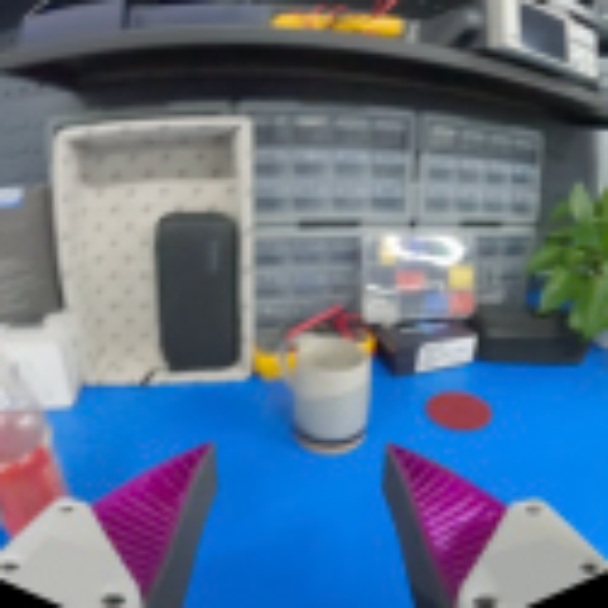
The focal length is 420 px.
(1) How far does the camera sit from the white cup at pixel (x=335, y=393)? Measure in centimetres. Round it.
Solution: roughly 41cm
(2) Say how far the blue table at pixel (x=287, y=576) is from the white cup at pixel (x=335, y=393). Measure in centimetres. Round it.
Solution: roughly 19cm
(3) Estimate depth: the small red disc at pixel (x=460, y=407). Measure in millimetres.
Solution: roughly 512mm
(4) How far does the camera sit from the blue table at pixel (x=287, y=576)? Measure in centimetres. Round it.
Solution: roughly 28cm
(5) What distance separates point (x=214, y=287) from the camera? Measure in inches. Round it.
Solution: roughly 21in
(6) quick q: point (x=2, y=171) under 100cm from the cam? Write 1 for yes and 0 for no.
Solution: 1
